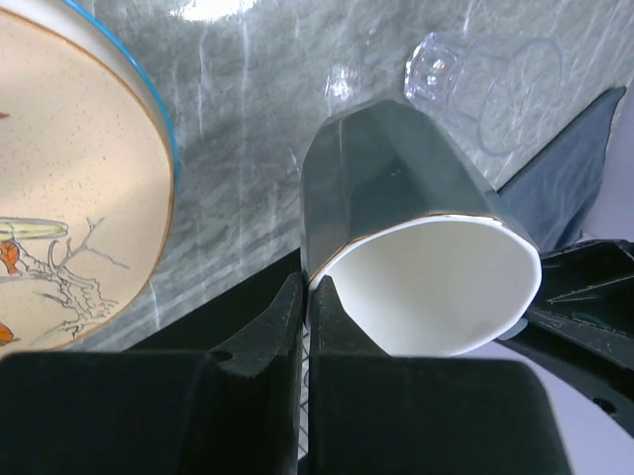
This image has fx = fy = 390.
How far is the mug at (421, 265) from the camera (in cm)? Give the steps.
True size ~ 12.0 cm
Endpoints: (315, 138), (486, 343)
Size in pixels = sqrt((486 - 315)**2 + (343 - 138)**2) = 267 px
Distance from the camera = focal length * true size / size in pixels = 390 * 12.0 / 267 = 17.5 cm
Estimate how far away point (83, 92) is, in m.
0.190
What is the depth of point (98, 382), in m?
0.032
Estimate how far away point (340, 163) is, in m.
0.159
